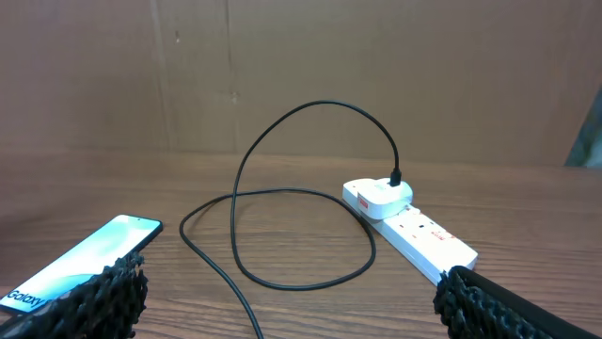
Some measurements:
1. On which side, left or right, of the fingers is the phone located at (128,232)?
left
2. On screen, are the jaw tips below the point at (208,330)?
no
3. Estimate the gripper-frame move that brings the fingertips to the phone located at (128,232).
left: 22.1 cm / down: 16.6 cm / forward: 24.9 cm
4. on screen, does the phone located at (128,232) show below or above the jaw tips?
above
